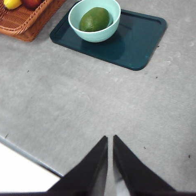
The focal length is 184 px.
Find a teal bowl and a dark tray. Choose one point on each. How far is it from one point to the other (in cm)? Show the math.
Teal bowl: at (112, 25), depth ≈ 40.2 cm
Dark tray: at (139, 41), depth ≈ 43.8 cm
Gap across the image ≈ 6.8 cm
Depth gap = 43.8 - 40.2 = 3.6 cm
Total distance = √(gap across the image² + depth gap²) = √(6.8² + 3.6²) = 7.7 cm
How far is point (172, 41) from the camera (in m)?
0.431
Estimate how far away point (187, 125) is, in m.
0.336
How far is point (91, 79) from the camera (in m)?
0.409
